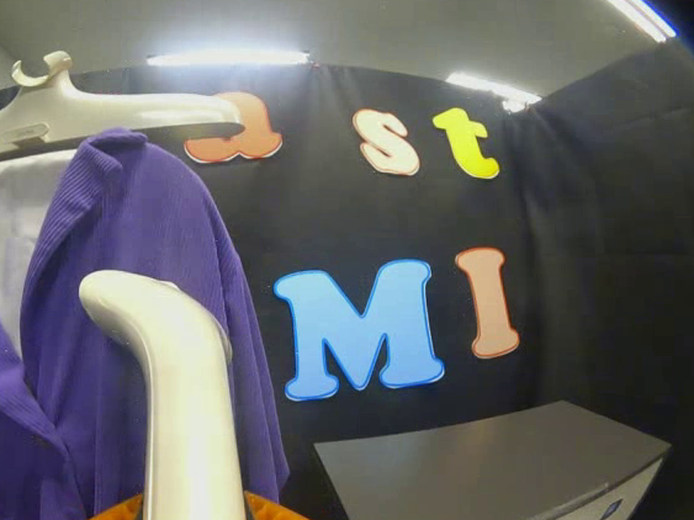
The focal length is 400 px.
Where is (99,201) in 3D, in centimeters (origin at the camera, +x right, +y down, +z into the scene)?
(-17.6, -5.6, 25.6)

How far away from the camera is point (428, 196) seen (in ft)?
3.40

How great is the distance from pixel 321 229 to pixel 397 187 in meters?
0.25

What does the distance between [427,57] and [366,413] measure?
11.343 ft

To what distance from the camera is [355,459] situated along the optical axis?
50.6 centimetres

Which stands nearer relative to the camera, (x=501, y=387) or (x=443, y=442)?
(x=443, y=442)

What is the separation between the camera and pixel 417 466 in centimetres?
47.9

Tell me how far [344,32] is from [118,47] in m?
1.79

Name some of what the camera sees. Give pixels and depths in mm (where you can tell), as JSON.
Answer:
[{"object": "hanger", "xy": [64, 120]}, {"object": "purple jacket", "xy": [96, 340]}, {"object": "garment steamer", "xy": [187, 455], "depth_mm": 99}]

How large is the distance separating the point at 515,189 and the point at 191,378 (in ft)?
3.96

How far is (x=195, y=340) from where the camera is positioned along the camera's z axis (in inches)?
5.61

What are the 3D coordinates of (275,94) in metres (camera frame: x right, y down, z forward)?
(-0.151, -0.524, 1.021)

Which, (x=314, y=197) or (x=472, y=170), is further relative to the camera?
(x=472, y=170)

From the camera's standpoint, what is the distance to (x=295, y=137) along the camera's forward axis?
38.98 inches

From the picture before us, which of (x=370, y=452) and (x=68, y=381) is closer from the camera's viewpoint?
(x=68, y=381)

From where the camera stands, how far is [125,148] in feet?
0.93

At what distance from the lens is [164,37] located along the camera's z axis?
254.2 centimetres

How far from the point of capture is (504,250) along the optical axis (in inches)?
41.72
